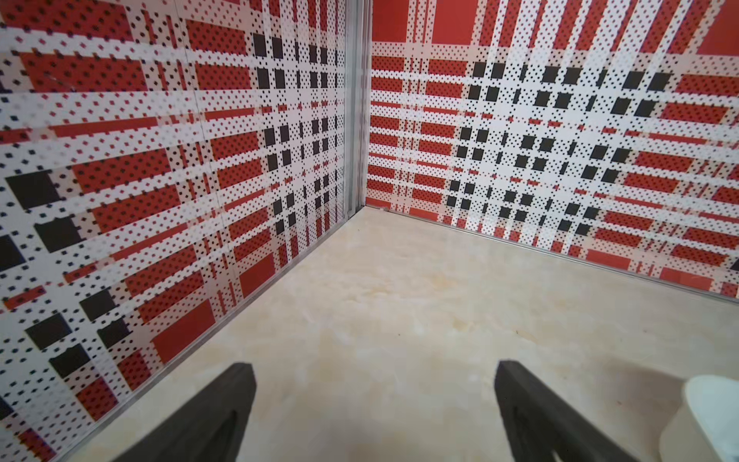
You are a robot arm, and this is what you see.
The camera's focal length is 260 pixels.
extra camera distance the spot at (607, 237) compared to the spot at (605, 322) (metres) = 0.148
estimated depth of the spot at (313, 297) (metres) = 0.345
the spot at (423, 26) depth estimate (metres) = 0.456
the spot at (219, 313)/the spot at (528, 386) closer to camera = spot at (528, 386)
the spot at (286, 213) depth (from camera) (metres) = 0.444
estimated 3D distance, the spot at (286, 213) to the spot at (219, 313) (metres) = 0.172
measured distance the spot at (313, 297) to the spot at (605, 322) (metres) = 0.391
